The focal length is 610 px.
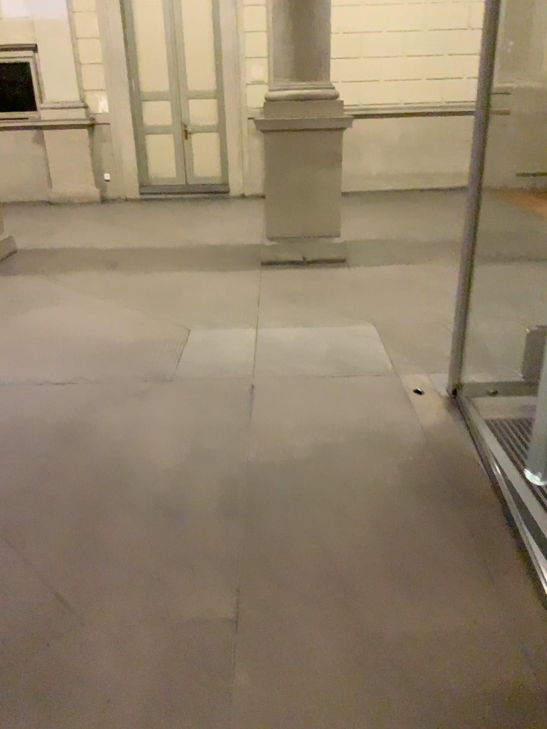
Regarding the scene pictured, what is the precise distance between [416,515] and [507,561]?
364mm

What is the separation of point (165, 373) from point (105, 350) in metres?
0.61

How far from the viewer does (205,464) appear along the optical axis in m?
2.73

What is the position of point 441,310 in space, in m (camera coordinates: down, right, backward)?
(-0.35, 1.28, -4.59)

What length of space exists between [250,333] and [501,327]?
1.74m

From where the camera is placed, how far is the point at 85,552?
2174 millimetres

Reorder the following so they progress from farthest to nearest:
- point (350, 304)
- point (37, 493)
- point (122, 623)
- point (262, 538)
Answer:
point (350, 304) > point (37, 493) > point (262, 538) > point (122, 623)

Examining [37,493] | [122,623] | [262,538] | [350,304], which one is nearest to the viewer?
[122,623]

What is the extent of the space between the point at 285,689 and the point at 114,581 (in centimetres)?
70

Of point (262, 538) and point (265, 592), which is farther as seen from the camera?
point (262, 538)

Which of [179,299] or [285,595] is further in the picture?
[179,299]

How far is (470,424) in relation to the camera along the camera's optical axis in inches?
119

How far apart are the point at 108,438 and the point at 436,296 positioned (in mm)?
2993

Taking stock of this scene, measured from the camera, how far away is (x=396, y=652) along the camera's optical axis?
5.76ft

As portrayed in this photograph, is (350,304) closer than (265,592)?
No

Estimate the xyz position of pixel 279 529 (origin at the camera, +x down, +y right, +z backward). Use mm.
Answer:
(651, 26, -2279)

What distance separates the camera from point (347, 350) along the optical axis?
386 cm

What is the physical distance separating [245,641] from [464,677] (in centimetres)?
63

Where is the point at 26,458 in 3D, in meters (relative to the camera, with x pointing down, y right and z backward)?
(0.47, -1.14, -2.79)

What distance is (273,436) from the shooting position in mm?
2945

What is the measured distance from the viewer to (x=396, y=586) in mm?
1990

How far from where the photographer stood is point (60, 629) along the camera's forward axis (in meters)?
1.85

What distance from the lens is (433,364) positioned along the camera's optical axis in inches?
144
